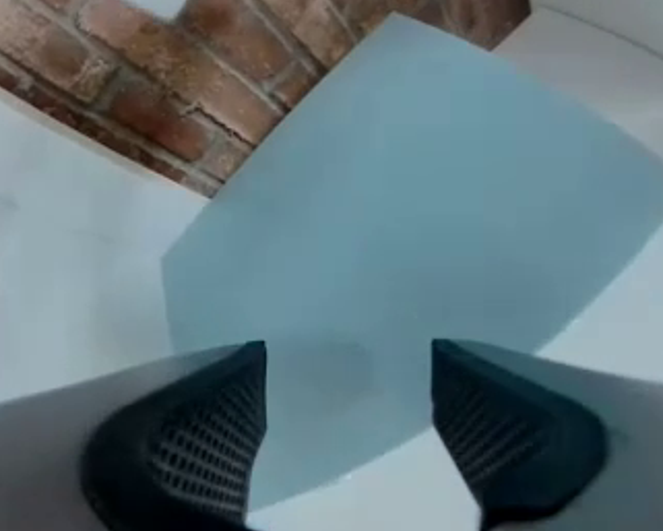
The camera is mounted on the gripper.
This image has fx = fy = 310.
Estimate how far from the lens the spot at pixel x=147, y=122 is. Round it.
around 26 cm
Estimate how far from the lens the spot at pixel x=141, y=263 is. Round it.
around 28 cm
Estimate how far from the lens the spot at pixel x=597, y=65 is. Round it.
around 20 cm
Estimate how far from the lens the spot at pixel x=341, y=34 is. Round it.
around 27 cm
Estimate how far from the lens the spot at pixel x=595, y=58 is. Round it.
around 20 cm
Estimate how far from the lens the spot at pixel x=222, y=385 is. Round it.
around 8 cm
